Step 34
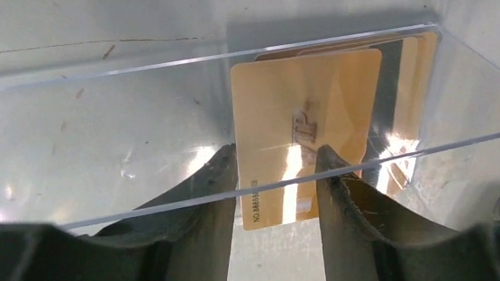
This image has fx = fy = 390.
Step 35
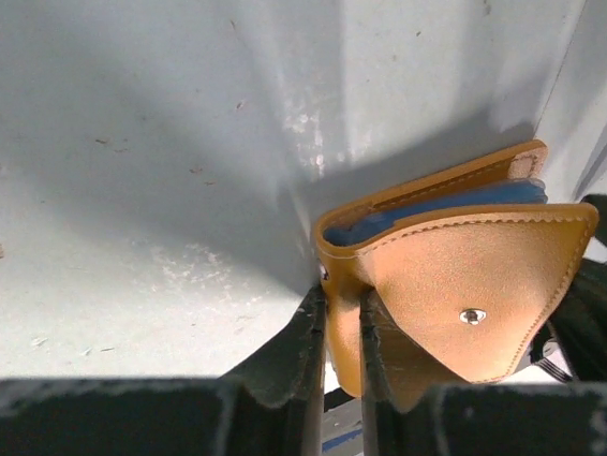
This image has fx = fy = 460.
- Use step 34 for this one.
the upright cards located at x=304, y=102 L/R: Right.
